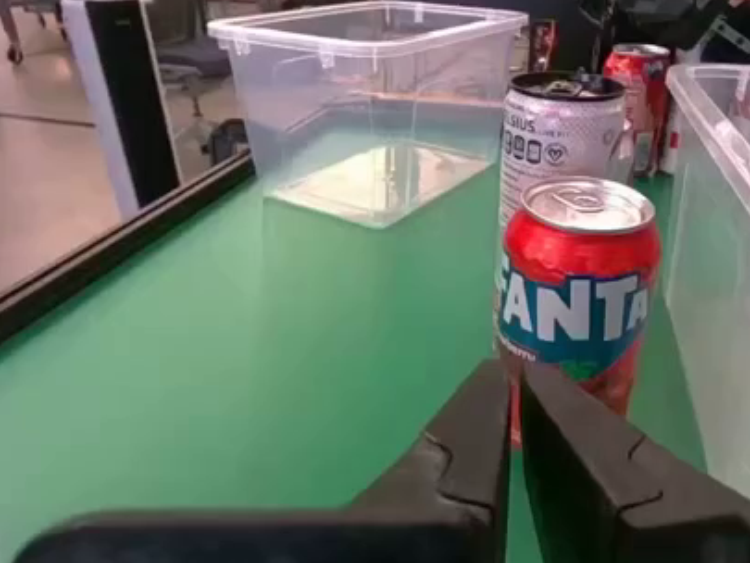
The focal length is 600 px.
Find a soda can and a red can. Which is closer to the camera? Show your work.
Soda can: pixel (563, 106), depth ≈ 25.8 cm
Red can: pixel (580, 258), depth ≈ 22.2 cm
Depths: 22.2 < 25.8
Closer: red can
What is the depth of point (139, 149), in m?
1.467
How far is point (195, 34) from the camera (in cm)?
303.7
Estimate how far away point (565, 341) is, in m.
0.236
